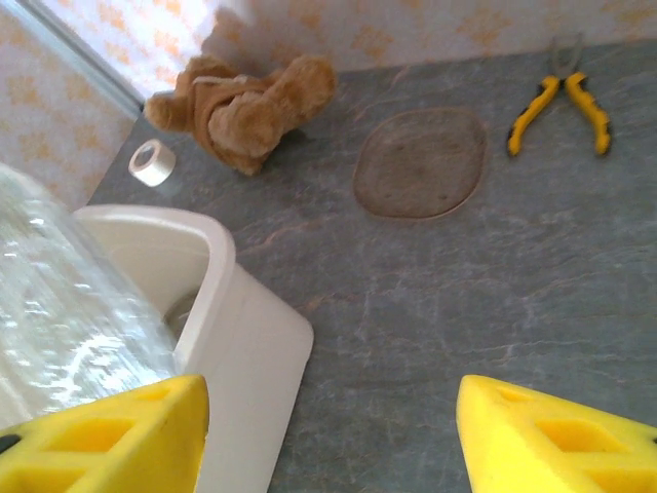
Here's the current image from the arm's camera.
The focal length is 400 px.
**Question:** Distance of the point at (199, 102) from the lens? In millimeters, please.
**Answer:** Approximately 528 mm

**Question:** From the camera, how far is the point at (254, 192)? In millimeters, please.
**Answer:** Approximately 549 mm

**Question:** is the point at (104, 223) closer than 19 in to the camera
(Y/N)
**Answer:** Y

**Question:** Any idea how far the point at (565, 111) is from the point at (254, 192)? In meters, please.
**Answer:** Approximately 0.378 m

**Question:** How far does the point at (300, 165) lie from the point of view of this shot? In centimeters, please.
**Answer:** Approximately 53.3 cm

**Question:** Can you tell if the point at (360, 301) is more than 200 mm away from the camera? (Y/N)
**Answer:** Y

